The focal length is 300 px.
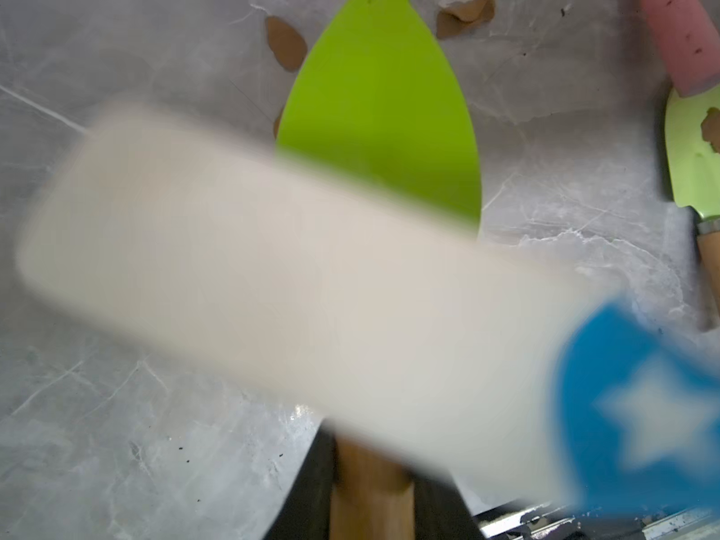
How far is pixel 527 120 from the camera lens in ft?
0.665

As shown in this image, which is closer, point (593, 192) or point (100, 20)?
point (100, 20)

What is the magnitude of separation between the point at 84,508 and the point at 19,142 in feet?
0.691

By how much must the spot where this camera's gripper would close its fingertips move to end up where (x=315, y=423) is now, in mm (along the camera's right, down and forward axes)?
(-33, 46, 108)

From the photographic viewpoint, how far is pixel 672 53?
0.186 metres

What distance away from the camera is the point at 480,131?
7.90 inches

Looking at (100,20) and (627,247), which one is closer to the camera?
(100,20)

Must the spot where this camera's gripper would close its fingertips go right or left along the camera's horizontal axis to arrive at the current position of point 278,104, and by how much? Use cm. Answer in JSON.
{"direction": "left", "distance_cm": 5.4}

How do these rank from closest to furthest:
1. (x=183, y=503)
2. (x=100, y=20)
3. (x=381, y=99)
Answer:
1. (x=381, y=99)
2. (x=100, y=20)
3. (x=183, y=503)

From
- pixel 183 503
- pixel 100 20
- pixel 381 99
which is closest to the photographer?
pixel 381 99

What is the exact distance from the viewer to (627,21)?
0.204m

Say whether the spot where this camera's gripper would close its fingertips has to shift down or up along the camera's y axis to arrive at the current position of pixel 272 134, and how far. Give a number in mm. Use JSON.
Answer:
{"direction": "up", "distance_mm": 129}

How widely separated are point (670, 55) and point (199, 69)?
0.982 ft

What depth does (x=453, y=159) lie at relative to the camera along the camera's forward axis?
100mm

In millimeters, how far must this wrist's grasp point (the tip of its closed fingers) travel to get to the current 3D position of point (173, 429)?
165

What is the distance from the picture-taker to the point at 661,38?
0.190m

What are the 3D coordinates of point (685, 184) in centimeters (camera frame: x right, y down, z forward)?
(23.5, -5.8, 20.9)

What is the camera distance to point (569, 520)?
224mm

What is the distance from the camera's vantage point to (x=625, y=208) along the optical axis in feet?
0.699

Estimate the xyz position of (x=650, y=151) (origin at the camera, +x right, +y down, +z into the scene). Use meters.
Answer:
(0.213, -0.081, 0.212)

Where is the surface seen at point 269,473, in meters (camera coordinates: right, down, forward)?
(-0.059, 0.126, 0.204)

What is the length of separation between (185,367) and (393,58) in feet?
0.649

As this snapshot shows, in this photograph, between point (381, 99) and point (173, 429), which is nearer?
point (381, 99)

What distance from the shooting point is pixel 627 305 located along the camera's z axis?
0.218 meters

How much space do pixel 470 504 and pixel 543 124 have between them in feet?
0.845

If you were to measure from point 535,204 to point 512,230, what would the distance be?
2.3 cm

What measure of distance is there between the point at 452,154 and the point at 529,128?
0.476 ft
